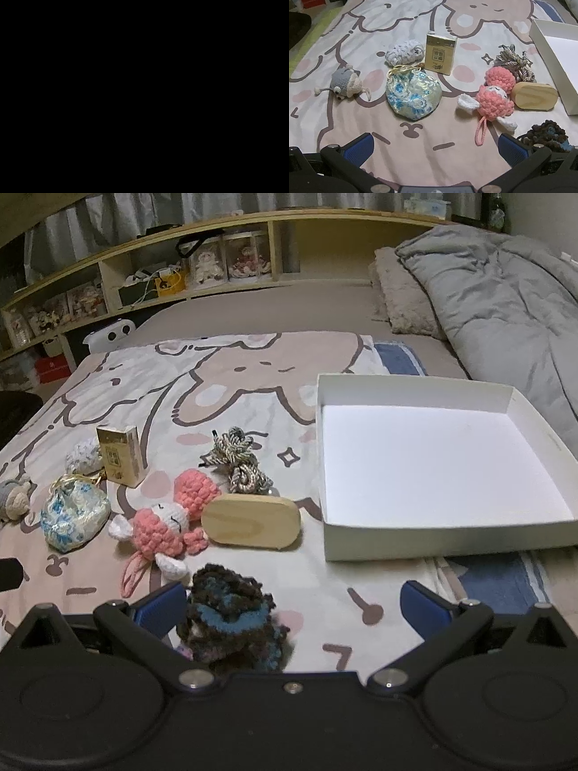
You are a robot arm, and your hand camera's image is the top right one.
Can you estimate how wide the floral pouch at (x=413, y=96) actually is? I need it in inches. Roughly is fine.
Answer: approx. 4 in
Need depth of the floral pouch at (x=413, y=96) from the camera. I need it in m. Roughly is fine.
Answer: approx. 0.30 m
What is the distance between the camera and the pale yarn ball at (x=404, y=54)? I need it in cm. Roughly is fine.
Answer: approx. 36 cm
